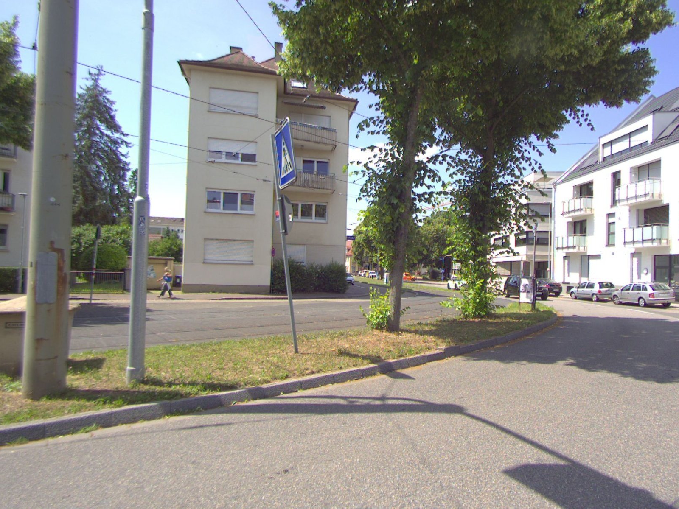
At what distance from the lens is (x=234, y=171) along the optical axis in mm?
26425

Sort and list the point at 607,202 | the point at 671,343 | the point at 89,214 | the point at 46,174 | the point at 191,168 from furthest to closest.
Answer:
the point at 89,214
the point at 607,202
the point at 191,168
the point at 671,343
the point at 46,174

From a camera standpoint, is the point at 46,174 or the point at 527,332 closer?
the point at 46,174

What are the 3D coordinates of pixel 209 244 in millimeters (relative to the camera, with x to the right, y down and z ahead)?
(-7969, -578, 26244)

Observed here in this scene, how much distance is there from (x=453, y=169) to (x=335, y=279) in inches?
684

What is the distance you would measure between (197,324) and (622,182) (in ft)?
106

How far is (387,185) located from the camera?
28.9 feet

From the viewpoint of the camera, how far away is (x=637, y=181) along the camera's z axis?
27.9 m

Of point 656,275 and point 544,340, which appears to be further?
point 656,275

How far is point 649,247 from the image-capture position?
27729 millimetres

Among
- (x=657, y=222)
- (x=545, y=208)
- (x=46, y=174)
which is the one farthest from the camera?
(x=545, y=208)

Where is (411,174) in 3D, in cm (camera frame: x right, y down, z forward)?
(151, -163, 876)

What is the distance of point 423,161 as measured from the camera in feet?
29.7

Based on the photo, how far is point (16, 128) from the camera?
568 inches

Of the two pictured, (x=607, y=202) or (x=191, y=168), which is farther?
(x=607, y=202)

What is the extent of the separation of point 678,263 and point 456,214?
21.8m

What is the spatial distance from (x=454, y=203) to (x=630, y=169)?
26203 mm

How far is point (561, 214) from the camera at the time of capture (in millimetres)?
36822

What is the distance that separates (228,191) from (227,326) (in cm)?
1693

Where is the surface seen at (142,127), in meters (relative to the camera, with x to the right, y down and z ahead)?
(-2.17, -1.35, 4.75)

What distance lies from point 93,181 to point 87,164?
1.51 metres

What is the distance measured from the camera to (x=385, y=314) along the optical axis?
872cm

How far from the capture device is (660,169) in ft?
88.8
